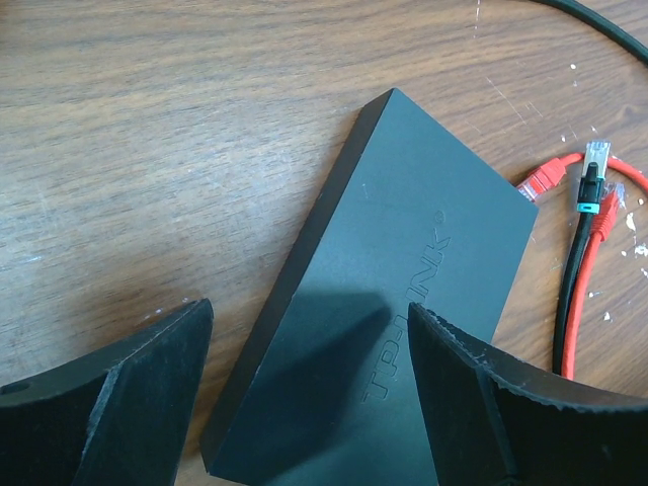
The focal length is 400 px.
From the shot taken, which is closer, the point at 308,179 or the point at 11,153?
the point at 11,153

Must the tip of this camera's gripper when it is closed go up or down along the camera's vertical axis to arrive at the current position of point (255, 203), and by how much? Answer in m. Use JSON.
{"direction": "up", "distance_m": 0.042}

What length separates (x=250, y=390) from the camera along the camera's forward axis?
13.4 cm

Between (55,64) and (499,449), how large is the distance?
169mm

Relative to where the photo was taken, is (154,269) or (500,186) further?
(500,186)

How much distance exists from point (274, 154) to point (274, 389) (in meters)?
0.092

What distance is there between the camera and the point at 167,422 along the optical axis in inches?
4.21

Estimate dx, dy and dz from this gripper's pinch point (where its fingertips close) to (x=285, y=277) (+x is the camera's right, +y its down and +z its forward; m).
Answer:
(-0.010, -0.012, 0.009)

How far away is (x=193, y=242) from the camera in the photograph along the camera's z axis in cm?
15.0

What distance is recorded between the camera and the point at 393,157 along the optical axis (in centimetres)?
16.0

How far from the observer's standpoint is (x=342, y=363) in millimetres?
149

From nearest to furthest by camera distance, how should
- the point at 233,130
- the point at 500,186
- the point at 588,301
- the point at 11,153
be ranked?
the point at 11,153 < the point at 233,130 < the point at 500,186 < the point at 588,301

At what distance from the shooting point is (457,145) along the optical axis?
0.570 ft

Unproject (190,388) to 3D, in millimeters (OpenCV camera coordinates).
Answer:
(-45, 45, 125)

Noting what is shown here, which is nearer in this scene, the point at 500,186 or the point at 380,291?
the point at 380,291

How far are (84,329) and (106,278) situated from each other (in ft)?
0.061

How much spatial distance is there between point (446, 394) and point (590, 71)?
257 millimetres

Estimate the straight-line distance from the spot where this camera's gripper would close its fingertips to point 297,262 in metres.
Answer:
0.019

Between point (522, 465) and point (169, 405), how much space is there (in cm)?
8.9

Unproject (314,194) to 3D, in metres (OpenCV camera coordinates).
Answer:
(-0.007, -0.022, 0.171)

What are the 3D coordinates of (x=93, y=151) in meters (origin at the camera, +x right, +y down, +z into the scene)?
(-0.082, -0.033, 0.136)

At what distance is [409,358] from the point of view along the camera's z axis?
0.532ft

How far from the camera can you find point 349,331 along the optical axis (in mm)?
151

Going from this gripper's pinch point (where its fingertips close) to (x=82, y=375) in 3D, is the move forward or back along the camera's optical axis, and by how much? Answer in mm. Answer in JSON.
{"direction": "back", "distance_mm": 69}

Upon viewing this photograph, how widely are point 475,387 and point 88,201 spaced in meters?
0.134

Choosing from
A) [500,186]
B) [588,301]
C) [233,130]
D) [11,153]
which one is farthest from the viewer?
[588,301]

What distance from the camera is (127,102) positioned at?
14.0cm
